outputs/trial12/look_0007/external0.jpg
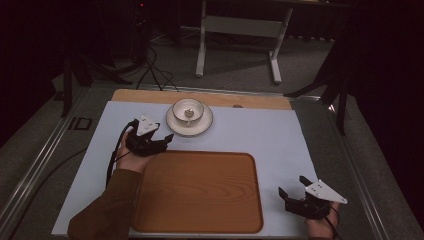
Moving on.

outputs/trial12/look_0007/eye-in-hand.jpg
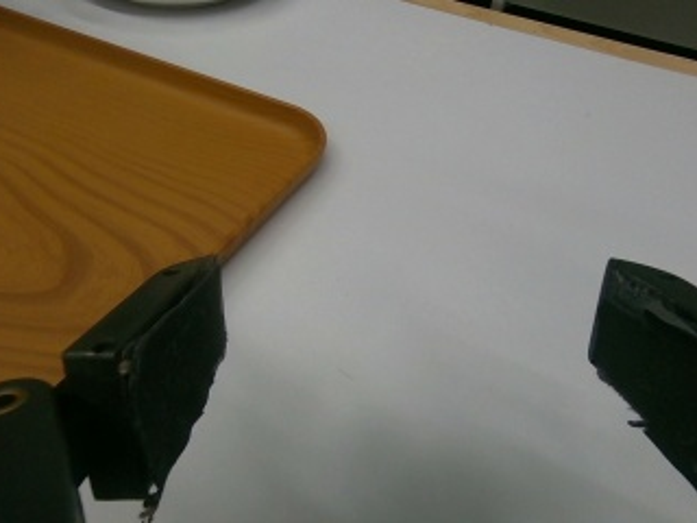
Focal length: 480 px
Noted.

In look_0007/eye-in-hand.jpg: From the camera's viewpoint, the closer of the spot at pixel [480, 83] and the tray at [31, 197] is the tray at [31, 197].
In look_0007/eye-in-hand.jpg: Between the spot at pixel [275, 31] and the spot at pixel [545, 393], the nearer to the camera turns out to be the spot at pixel [545, 393].
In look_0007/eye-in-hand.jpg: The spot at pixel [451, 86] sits 31 cm from the camera.
